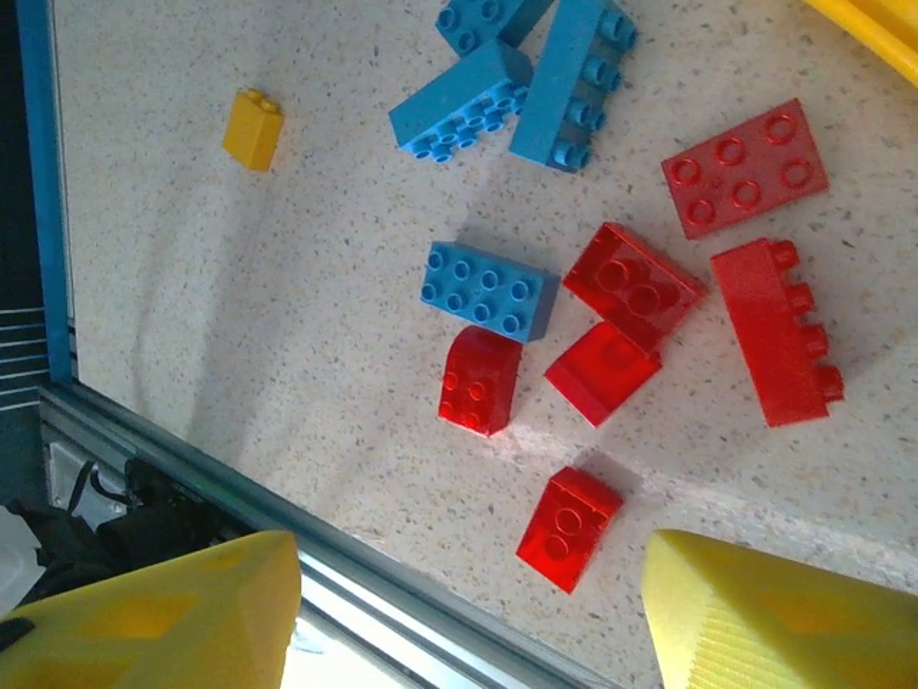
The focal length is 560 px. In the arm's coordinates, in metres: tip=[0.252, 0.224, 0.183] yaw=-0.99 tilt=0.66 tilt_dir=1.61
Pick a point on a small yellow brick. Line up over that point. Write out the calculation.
Small yellow brick: at (253, 128)
Going straight down, the gripper lands at: (698, 384)
Offset right in the image ≈ -0.262 m
Offset up in the image ≈ 0.137 m
Image right, in the arm's axes = (cos(yaw), sin(yaw)) = (cos(-0.99), sin(-0.99)) = (0.549, -0.836)
Image up, in the arm's axes = (-sin(yaw), cos(yaw)) = (0.836, 0.549)
Move = offset right × image right + offset up × image up = -0.262 × (0.549, -0.836) + 0.137 × (0.836, 0.549) = (-0.029, 0.294) m
New position = tip + move = (0.252, 0.224) + (-0.029, 0.294) = (0.223, 0.518) m
Length of the move = √((-0.029)² + 0.294²) = 0.295 m
Lined up before moving (within 0.02 m)? 0.295 ≥ 0.02, so no
